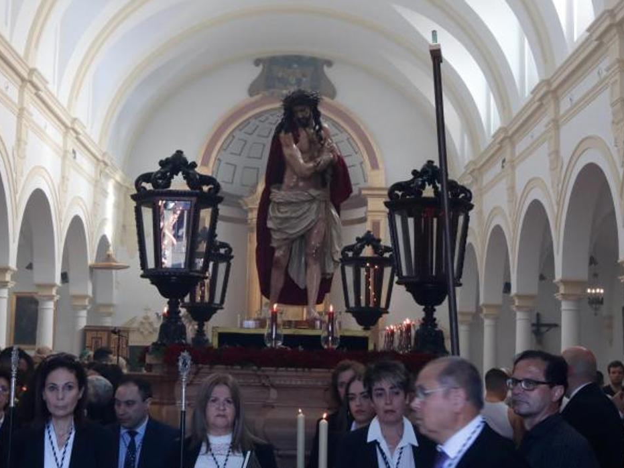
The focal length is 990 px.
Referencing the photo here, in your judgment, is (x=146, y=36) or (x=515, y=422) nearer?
(x=515, y=422)

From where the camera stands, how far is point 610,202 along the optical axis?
1839 cm

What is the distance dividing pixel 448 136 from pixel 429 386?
24038 millimetres

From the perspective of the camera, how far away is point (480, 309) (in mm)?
24929

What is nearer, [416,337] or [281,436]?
[281,436]

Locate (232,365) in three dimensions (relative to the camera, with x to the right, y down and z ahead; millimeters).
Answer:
(-581, 960, 7175)

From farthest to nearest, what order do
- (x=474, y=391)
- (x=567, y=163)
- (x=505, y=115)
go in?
1. (x=505, y=115)
2. (x=567, y=163)
3. (x=474, y=391)

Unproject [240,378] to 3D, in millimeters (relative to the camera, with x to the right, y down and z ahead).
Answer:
(-521, 1059, 7223)

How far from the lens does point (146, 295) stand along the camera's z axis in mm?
25701

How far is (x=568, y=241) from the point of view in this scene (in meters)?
16.5

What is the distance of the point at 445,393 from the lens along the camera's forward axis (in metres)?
3.21

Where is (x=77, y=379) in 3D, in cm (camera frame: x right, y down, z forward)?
(-108, 67, 453)

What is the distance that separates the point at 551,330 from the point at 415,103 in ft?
23.2

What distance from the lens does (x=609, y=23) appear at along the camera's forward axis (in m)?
13.6

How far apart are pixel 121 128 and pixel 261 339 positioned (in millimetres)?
17398

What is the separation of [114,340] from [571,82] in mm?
12410

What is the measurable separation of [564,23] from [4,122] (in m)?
9.45

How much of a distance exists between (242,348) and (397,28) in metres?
16.6

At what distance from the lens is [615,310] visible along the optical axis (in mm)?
25155

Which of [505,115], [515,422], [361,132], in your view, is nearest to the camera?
[515,422]

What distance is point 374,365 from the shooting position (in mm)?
4830

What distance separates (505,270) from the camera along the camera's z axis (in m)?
26.8

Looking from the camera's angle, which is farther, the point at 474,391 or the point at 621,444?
the point at 621,444
